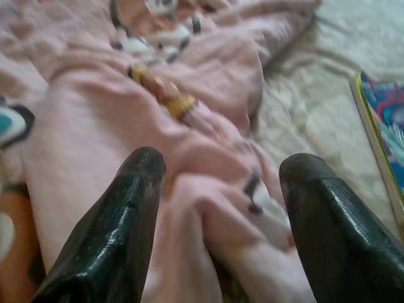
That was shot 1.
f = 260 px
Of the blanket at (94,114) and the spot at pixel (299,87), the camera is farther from the spot at pixel (299,87).
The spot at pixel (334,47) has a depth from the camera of 40.8 centimeters.
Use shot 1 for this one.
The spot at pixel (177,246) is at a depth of 15.5 centimeters.
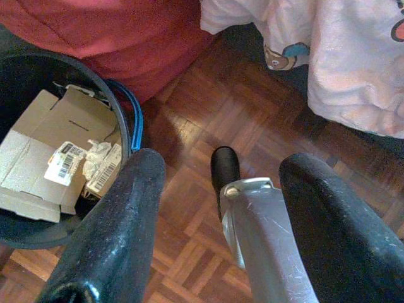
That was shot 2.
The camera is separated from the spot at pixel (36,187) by 45.1 centimeters.
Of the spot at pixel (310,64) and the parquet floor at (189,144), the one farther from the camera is the parquet floor at (189,144).
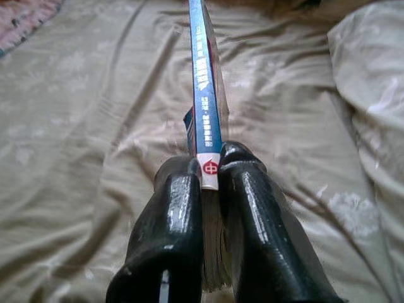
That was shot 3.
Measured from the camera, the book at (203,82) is 11.9 centimeters away.
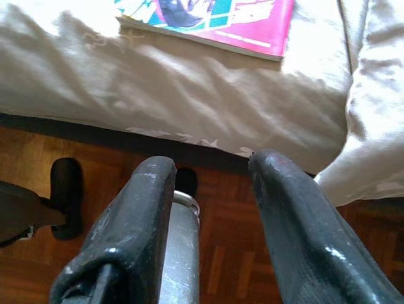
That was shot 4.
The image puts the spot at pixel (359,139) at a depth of 20.3 centimeters.
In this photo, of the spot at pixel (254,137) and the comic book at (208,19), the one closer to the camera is the comic book at (208,19).
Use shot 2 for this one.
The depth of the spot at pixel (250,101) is 64.3 centimeters.
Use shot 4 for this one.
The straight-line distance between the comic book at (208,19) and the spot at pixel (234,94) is 7.3 centimeters.
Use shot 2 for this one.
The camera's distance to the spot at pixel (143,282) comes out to 7.2 centimeters.
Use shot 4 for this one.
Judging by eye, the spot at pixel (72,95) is 26.5 centimeters from the camera.
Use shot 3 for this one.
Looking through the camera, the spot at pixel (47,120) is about 51.7 centimeters away.
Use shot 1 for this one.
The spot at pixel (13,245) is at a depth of 14.4 centimeters.
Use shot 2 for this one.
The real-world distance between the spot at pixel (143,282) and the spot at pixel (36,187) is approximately 47.2 centimeters.
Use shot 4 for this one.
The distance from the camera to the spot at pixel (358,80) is 20.6 centimeters.
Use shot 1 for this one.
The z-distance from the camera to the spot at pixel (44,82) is 28.1 centimeters.
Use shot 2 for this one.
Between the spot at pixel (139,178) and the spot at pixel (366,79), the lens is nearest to the spot at pixel (139,178).
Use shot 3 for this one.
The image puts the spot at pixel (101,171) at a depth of 40.5 centimeters.
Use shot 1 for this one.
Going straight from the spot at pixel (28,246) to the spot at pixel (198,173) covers 11.5 centimeters.
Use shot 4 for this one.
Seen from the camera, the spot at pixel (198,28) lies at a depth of 22.6 centimeters.
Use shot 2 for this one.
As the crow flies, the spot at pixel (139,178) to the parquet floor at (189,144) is 57.7 centimeters.
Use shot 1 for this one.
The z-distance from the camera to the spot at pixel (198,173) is 19.3 centimeters.
